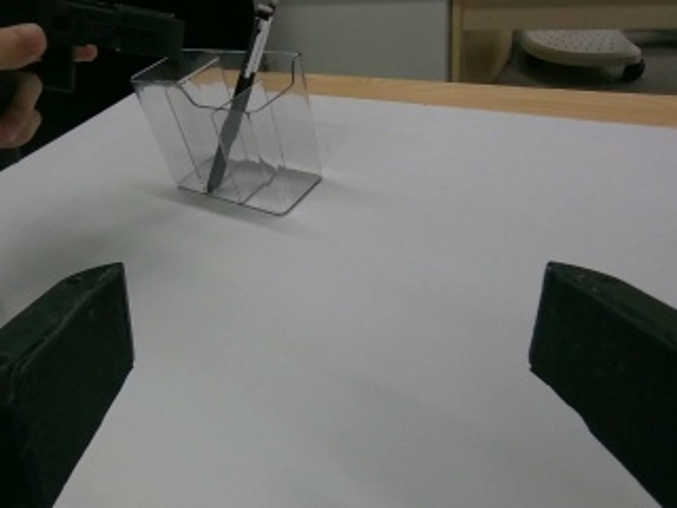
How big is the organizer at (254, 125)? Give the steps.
True size ≈ 12.1 cm
Edge pixels: (212, 52), (242, 204)
Apparent size = √((242 − 212)² + (204 − 52)²) = 155 px
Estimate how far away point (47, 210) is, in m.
0.433
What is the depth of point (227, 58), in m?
0.354
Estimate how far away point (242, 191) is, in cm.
35.6
